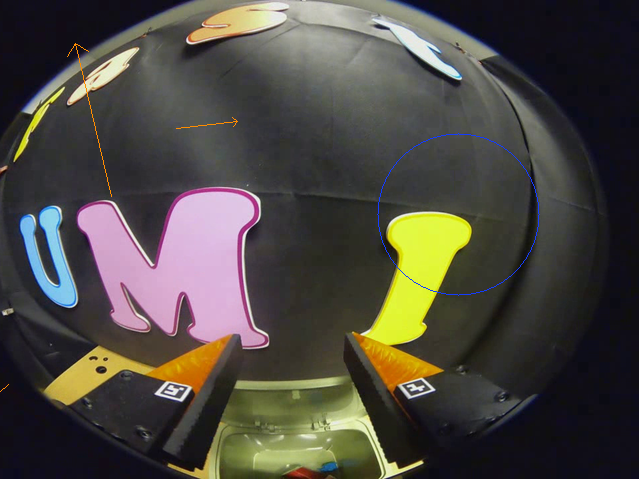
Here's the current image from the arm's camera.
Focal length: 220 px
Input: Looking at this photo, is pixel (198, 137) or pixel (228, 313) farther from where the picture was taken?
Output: pixel (228, 313)
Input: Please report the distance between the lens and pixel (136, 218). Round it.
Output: 0.22 m
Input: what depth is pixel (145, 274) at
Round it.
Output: 0.25 m
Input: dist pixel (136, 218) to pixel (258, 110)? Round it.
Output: 0.24 m
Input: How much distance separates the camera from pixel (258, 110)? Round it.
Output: 0.22 m
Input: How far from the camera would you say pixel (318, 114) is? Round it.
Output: 0.23 m
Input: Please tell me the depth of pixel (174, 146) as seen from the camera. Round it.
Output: 0.21 m
